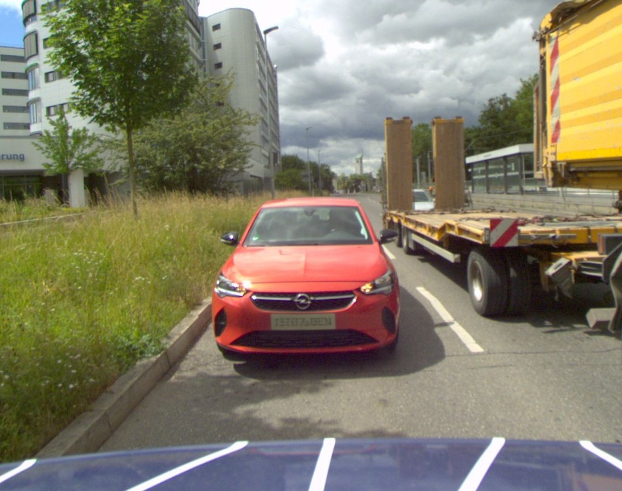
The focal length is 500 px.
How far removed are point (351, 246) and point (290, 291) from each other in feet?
6.53

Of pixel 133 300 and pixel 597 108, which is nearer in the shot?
pixel 597 108

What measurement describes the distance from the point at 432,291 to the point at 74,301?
4.99 metres

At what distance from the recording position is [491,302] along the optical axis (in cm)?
531

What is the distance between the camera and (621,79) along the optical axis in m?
2.44

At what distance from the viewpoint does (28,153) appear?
120ft

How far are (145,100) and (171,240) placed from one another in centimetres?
511

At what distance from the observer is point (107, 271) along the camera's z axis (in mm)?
6743

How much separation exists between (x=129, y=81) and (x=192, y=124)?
31.7 ft

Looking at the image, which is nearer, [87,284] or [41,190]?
[87,284]

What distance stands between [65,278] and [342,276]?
11.9ft

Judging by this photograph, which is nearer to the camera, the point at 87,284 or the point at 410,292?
the point at 87,284

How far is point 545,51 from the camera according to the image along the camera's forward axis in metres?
3.17

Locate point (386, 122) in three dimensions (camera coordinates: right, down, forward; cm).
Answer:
(220, -354, 1393)

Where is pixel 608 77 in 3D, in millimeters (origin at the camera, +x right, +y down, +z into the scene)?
(1652, -927, 2607)

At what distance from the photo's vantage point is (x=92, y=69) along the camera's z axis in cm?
1059

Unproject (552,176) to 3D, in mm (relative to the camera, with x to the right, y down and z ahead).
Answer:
(1687, -480, 3361)

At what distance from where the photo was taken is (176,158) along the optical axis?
1937 cm

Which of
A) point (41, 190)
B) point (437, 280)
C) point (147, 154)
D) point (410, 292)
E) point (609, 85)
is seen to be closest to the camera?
point (609, 85)

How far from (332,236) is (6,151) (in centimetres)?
3751

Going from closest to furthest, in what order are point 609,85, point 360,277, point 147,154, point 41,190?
1. point 609,85
2. point 360,277
3. point 147,154
4. point 41,190

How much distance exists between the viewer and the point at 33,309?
5565 millimetres

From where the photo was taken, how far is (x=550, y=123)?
3.28 meters
